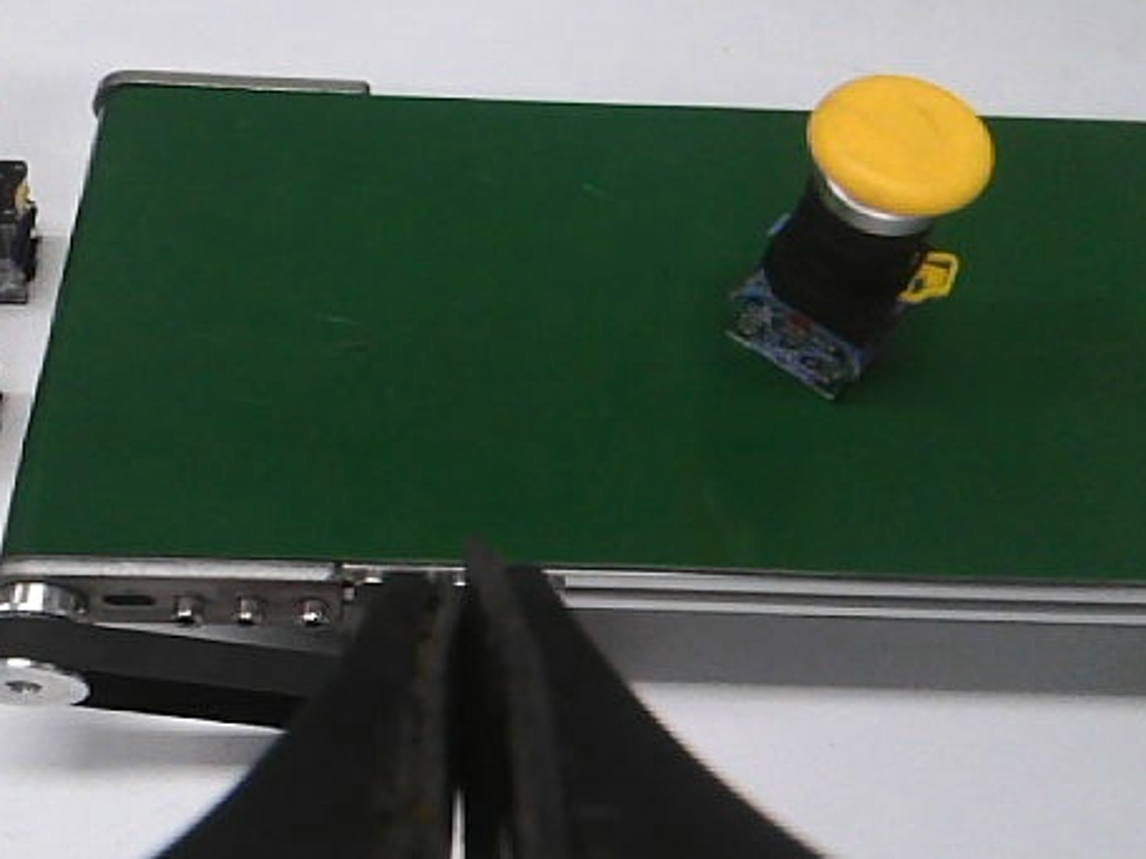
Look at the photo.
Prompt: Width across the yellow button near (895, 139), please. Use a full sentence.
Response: The real-world width of the yellow button near (895, 139) is close to 3.8 cm.

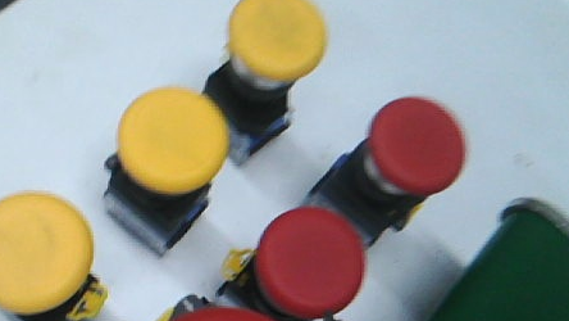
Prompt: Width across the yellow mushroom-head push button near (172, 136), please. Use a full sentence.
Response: The real-world width of the yellow mushroom-head push button near (172, 136) is close to 3.3 cm.

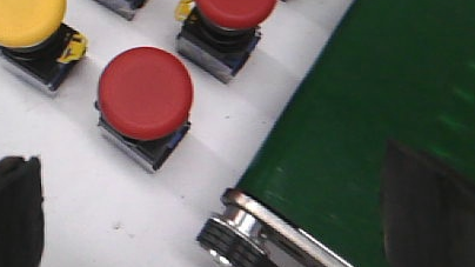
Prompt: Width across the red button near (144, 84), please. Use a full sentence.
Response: The real-world width of the red button near (144, 84) is close to 3.7 cm.

